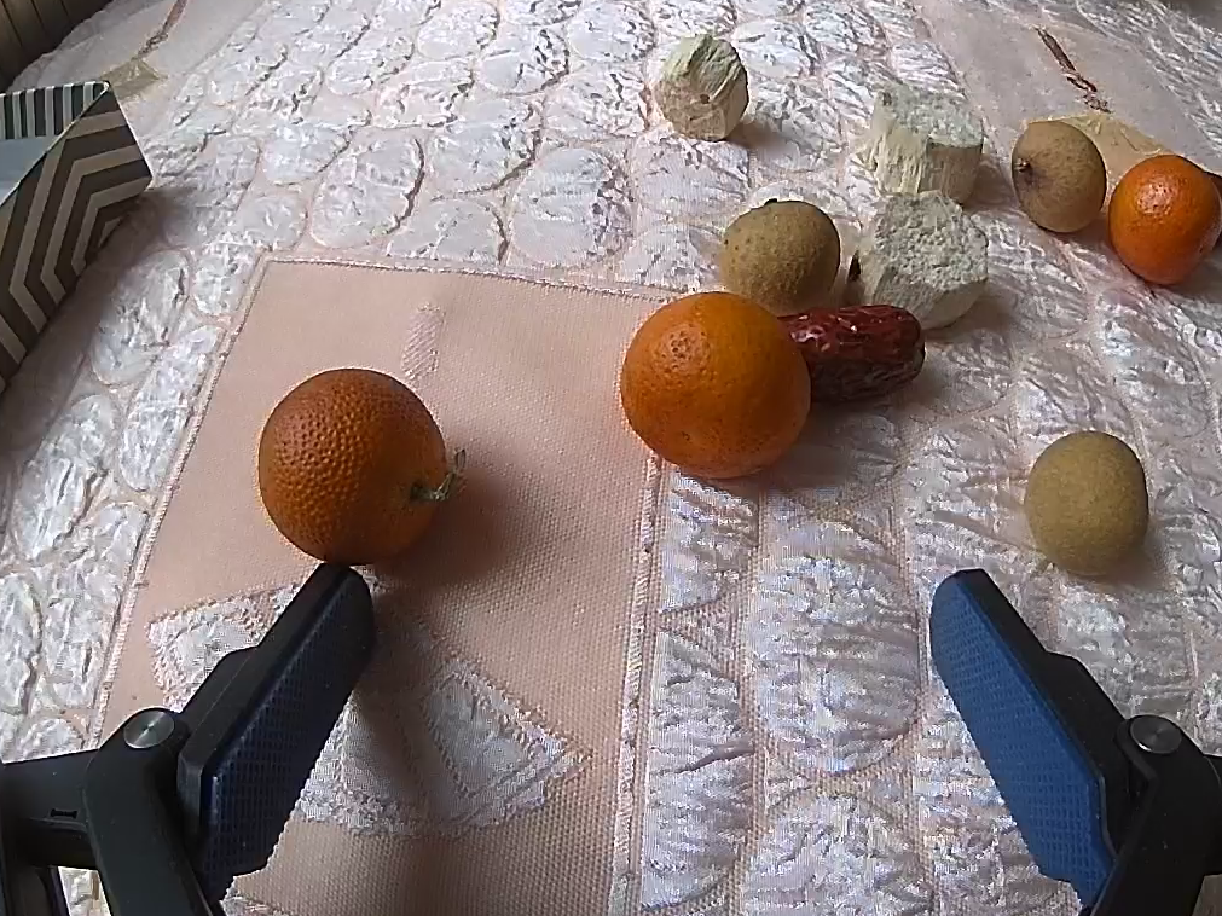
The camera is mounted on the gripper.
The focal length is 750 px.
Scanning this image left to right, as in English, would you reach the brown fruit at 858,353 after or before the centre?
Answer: After.
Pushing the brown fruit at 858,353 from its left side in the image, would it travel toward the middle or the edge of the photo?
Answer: The edge.
